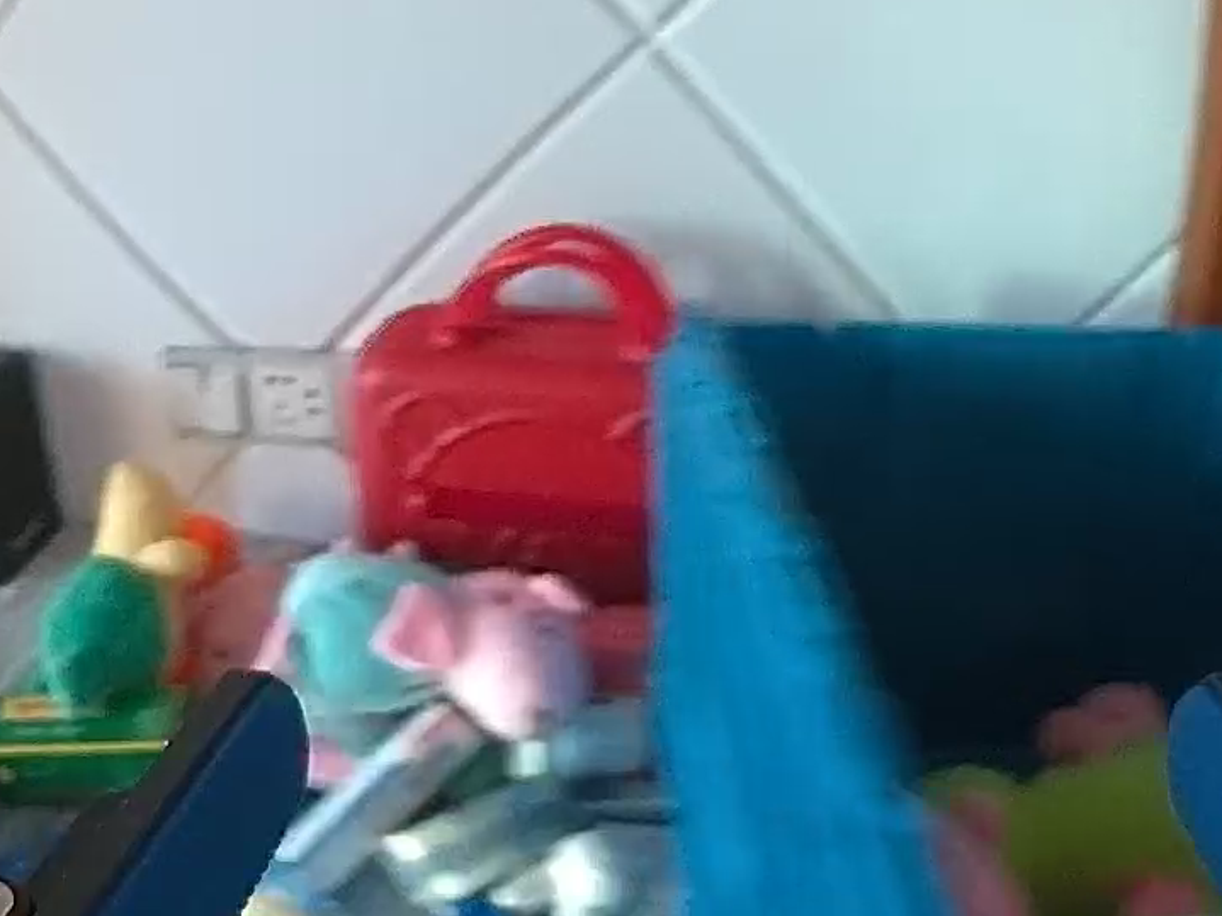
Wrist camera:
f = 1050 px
A gripper closing on the pink toy at (500,639) needs an opening of about 11.0 cm.
The pink toy at (500,639) is at a depth of 54.0 cm.
